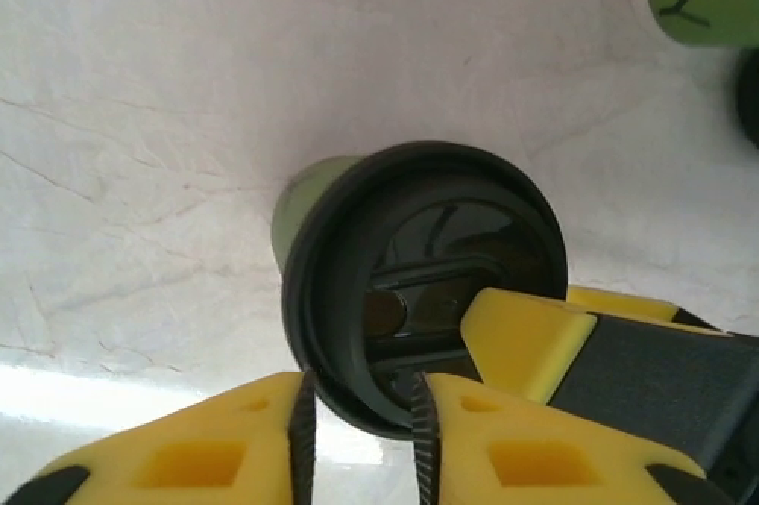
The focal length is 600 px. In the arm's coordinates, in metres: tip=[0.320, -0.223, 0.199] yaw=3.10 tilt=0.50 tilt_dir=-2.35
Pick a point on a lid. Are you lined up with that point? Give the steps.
Lid: pixel (425, 223)
Spot straight below the gripper: (221, 227)
Error right in the image ≈ 0.041 m
Error up in the image ≈ 0.016 m
Image right, in the arm's axes = (cos(yaw), sin(yaw)) = (cos(3.10), sin(3.10)) = (-0.999, 0.042)
Image up, in the arm's axes = (-sin(yaw), cos(yaw)) = (-0.042, -0.999)
Move = error right × image right + error up × image up = 0.041 × (-0.999, 0.042) + 0.016 × (-0.042, -0.999) = (-0.042, -0.014) m
Target = tip + move = (0.320, -0.223) + (-0.042, -0.014) = (0.278, -0.237) m
Length of the move = √((-0.042)² + (-0.014)²) = 0.044 m
Lined up (within 0.02 m)? 0.044 ≥ 0.02, so no
